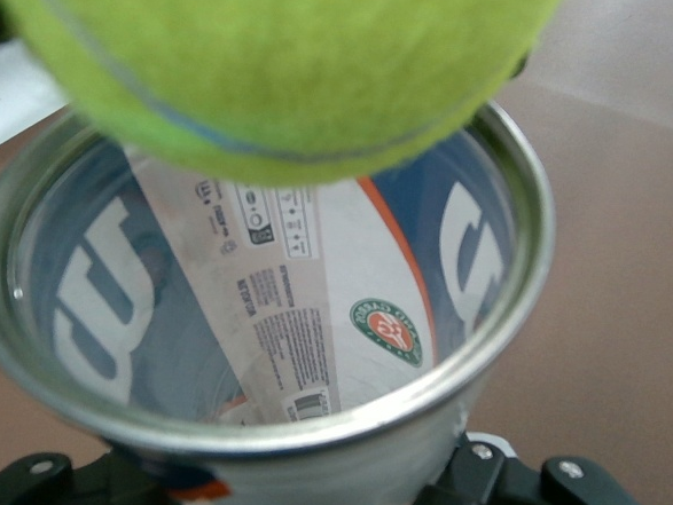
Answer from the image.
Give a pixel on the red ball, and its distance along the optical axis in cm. There isn't a red ball in this view.
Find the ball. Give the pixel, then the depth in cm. (288, 64), 6.0 cm
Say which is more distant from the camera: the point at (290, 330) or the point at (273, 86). The point at (290, 330) is further.
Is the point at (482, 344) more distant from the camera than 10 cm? no
